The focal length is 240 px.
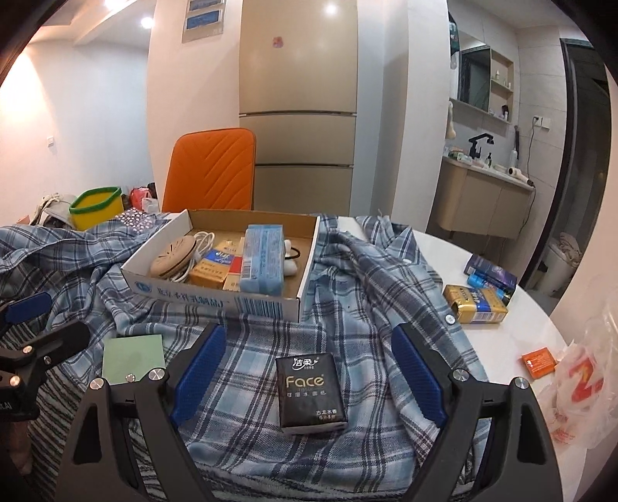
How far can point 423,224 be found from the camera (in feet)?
4.037

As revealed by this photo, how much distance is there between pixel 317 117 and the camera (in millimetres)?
890

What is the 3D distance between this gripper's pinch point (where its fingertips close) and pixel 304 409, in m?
0.070

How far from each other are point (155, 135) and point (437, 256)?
1.921m

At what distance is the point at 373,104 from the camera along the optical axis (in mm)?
1259

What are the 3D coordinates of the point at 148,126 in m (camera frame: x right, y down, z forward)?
(-1.220, -1.019, 1.278)

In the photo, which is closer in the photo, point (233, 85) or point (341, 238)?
point (341, 238)

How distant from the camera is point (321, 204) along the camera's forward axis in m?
1.116

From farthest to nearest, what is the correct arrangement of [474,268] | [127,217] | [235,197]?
[235,197]
[127,217]
[474,268]

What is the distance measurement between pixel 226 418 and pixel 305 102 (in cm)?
106.4

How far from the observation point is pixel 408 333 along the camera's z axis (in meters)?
0.097

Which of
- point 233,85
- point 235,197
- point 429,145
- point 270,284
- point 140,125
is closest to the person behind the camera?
point 270,284

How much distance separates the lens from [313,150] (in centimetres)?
97.3

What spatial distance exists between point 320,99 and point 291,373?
40.42 inches

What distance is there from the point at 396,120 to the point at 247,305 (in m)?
1.254

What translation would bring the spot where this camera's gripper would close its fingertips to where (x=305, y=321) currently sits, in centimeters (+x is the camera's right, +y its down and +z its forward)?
(-0.5, 2.6, 11.1)

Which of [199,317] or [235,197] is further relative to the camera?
[235,197]

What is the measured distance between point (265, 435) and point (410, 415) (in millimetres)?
110

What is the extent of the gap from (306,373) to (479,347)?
0.656 feet

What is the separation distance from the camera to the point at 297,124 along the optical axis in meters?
0.907

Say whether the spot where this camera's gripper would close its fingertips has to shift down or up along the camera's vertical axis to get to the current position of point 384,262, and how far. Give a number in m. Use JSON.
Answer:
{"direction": "up", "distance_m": 0.035}

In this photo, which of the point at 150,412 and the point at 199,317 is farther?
the point at 199,317

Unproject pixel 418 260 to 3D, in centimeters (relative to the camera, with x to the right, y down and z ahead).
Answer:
(16.7, 0.0, 33.4)

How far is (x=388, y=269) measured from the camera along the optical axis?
278 millimetres

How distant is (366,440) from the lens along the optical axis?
0.132m

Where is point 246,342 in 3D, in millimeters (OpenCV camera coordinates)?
(-61, 80, 218)

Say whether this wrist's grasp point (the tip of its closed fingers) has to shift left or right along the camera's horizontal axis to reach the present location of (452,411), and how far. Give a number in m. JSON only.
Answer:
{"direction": "right", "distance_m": 0.043}
